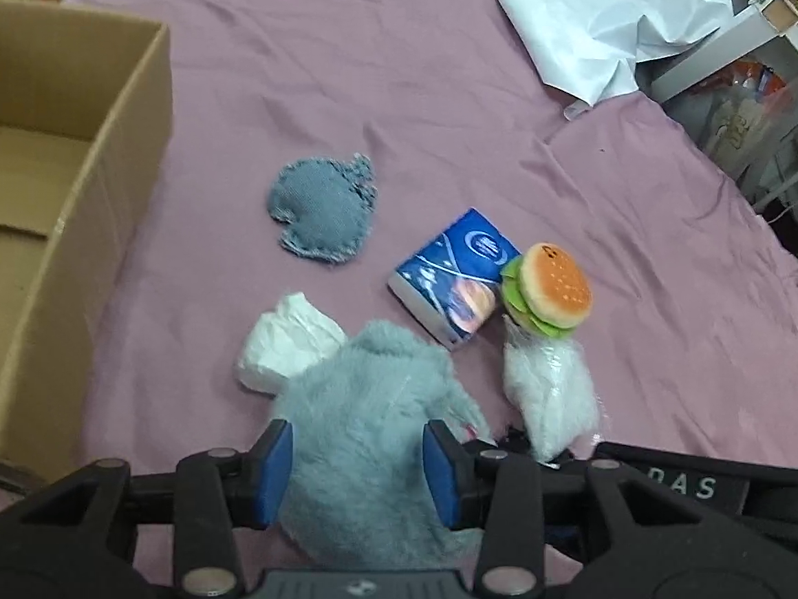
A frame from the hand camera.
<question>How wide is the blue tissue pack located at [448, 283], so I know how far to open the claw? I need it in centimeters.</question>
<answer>The blue tissue pack located at [448, 283]: about 5.1 cm.</answer>
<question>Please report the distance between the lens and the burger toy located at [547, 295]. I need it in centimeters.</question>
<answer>Around 24.8 cm.</answer>
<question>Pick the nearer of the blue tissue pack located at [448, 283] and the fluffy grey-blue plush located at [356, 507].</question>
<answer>The fluffy grey-blue plush, by the look of it.</answer>
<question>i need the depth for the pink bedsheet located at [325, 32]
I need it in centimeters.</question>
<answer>36.4 cm or so.</answer>
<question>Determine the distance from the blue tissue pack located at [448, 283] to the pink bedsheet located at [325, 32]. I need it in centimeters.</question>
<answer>Close to 23.9 cm.</answer>
